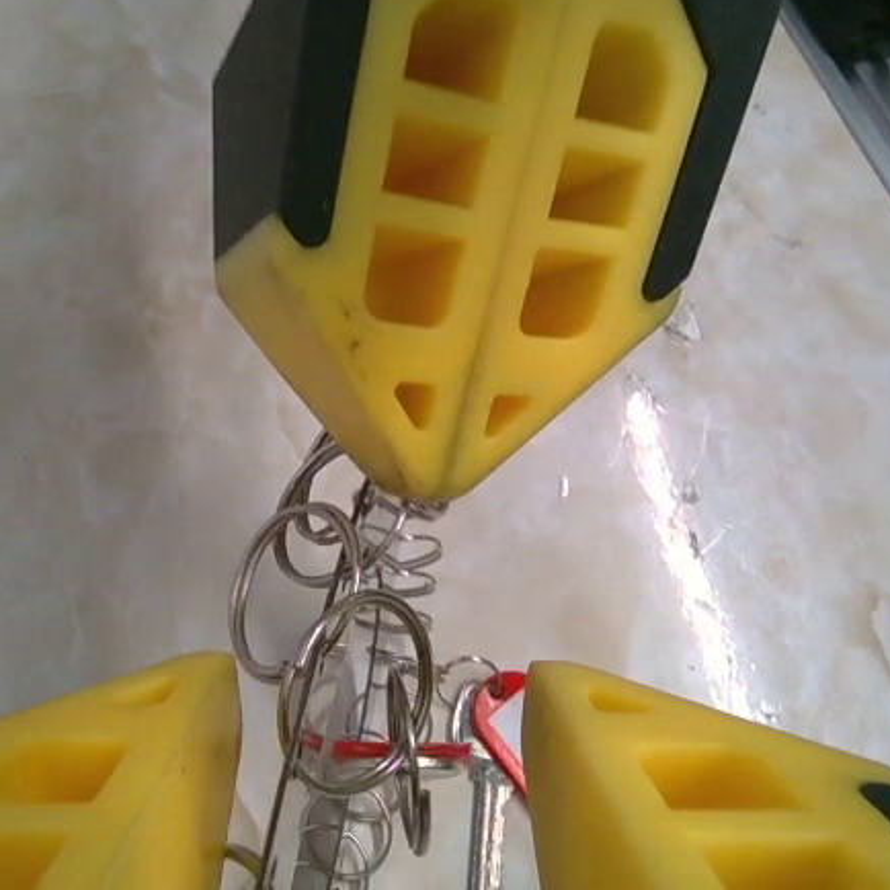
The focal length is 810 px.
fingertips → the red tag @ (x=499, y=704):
5.4in.
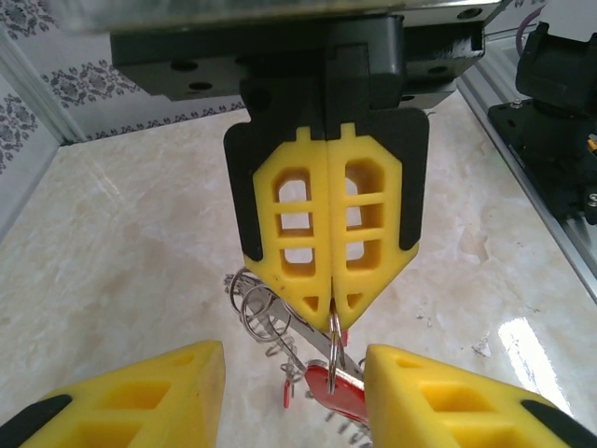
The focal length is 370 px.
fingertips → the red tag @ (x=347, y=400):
1.7in.
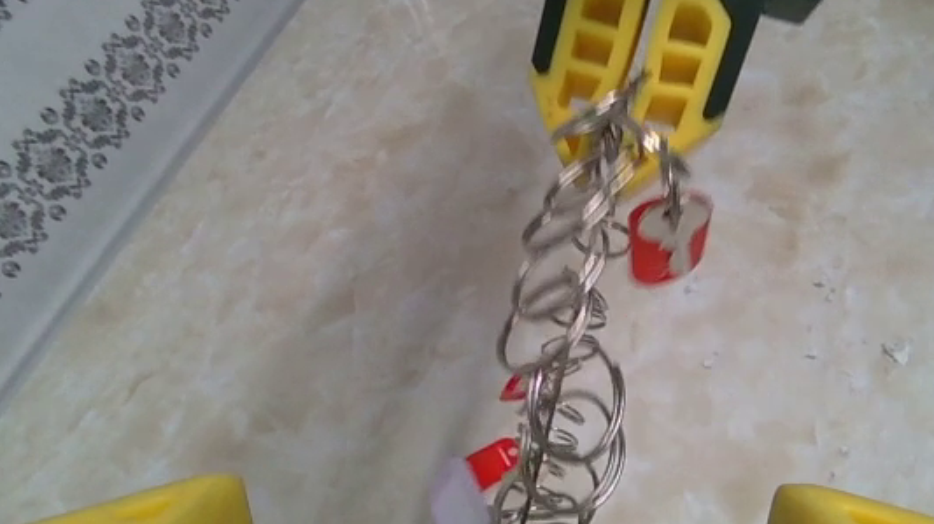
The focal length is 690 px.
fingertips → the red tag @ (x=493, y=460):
12.1in.
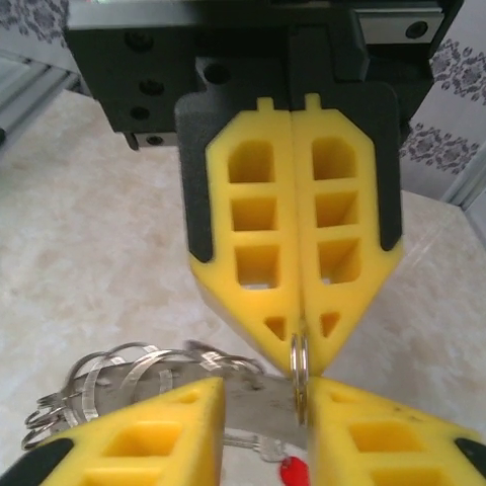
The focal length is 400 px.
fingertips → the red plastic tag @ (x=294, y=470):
9.8in.
